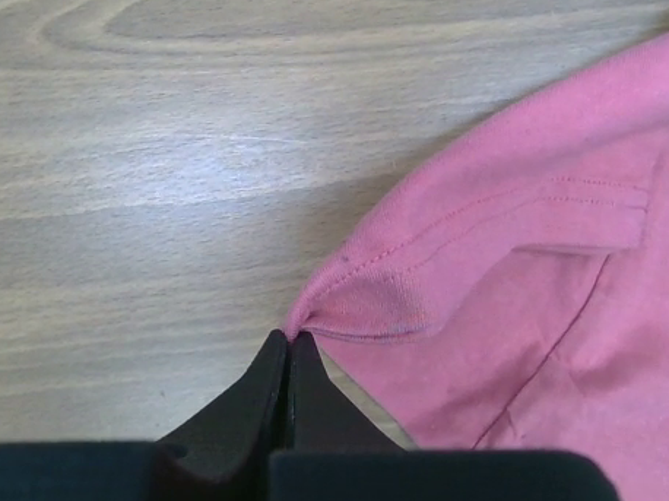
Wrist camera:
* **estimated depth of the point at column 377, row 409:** 224 millimeters
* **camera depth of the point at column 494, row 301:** 219 millimeters
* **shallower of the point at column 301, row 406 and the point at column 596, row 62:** the point at column 301, row 406
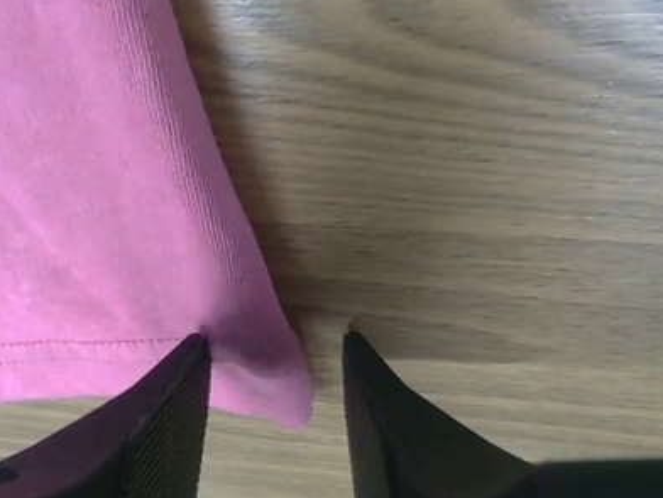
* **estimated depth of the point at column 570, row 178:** 114 millimeters
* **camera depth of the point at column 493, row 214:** 121 millimeters
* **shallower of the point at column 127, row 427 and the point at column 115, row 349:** the point at column 127, row 427
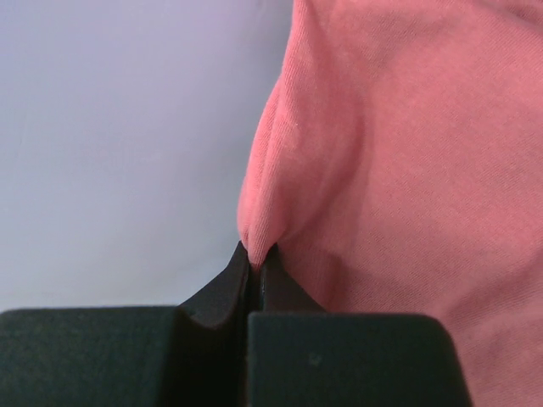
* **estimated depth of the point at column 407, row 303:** 135 millimeters
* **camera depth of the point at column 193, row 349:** 42 millimeters
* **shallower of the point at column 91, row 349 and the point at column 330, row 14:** the point at column 91, row 349
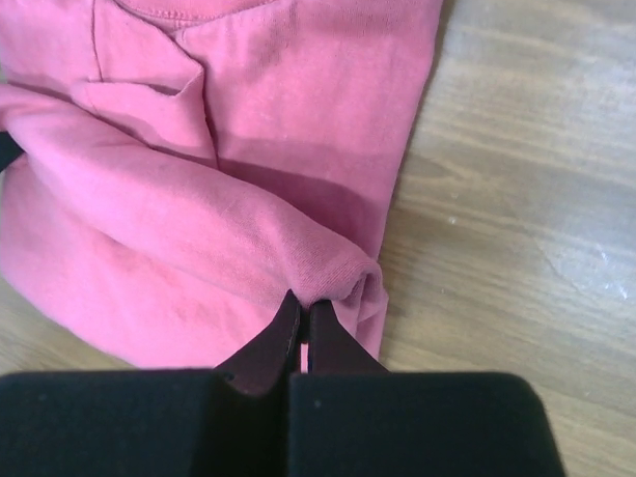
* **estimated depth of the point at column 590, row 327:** 165 millimeters
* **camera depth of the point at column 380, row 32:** 154 millimeters
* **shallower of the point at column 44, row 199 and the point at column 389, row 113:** the point at column 389, row 113
